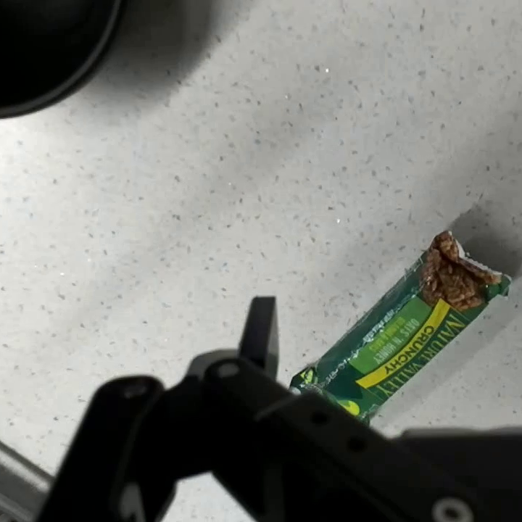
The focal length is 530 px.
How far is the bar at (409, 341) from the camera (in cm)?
27.2
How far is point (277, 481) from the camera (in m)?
0.10
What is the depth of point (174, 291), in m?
0.29
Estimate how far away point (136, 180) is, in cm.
26.6
